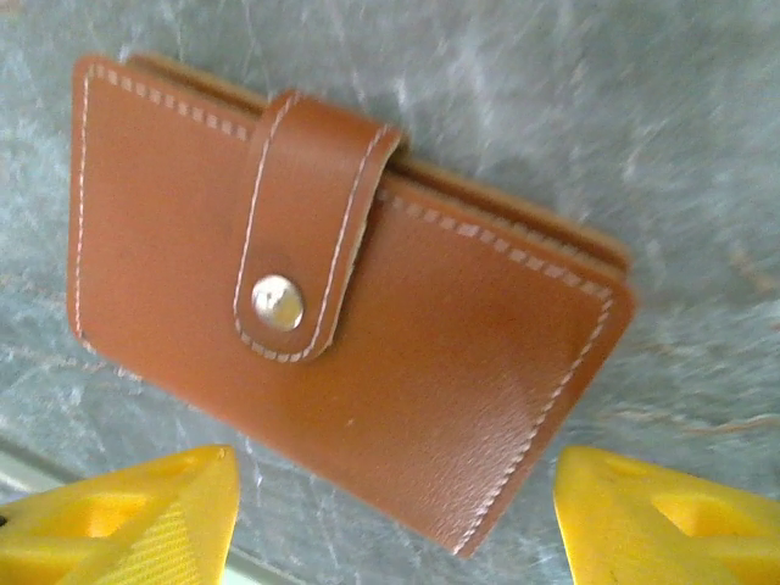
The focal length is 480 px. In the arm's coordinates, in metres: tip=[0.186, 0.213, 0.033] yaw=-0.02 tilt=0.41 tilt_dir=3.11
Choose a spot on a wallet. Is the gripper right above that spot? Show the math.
Wallet: at (399, 323)
Where the gripper would land: (404, 455)
Offset right in the picture: about -0.002 m
Offset up in the picture: about 0.030 m
Picture right, in the arm's axes = (cos(yaw), sin(yaw)) = (cos(-0.02), sin(-0.02)) = (1.000, -0.020)
Picture up, in the arm's axes = (-sin(yaw), cos(yaw)) = (0.020, 1.000)
Move = offset right * picture right + offset up * picture up = -0.002 * (1.000, -0.020) + 0.030 * (0.020, 1.000) = (-0.001, 0.030) m
Goal = tip + move = (0.186, 0.213) + (-0.001, 0.030) = (0.185, 0.243) m
Distance to move = sqrt((-0.001)^2 + 0.030^2) = 0.030 m
Lined up (within 0.02 m)? 0.030 >= 0.02, so no
